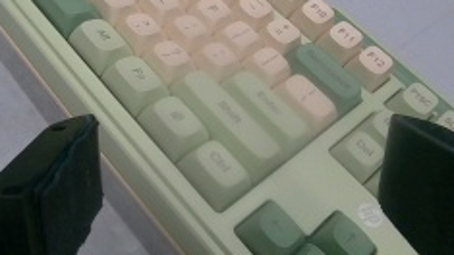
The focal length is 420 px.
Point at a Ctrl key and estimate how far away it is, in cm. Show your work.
Location: (215, 172)
Edges: (195, 150), (237, 198)
Span in pixels = sqrt((237 - 195)**2 + (198 - 150)**2) = 64 px
Physical span ~ 2.2 cm
Distance = focal length * physical span / span in pixels = 420 * 2.2 / 64 = 14.4 cm
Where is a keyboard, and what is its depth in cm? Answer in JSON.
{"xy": [240, 87], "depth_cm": 17.2}
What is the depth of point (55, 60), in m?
0.165
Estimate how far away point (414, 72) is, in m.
0.217
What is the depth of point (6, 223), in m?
0.065
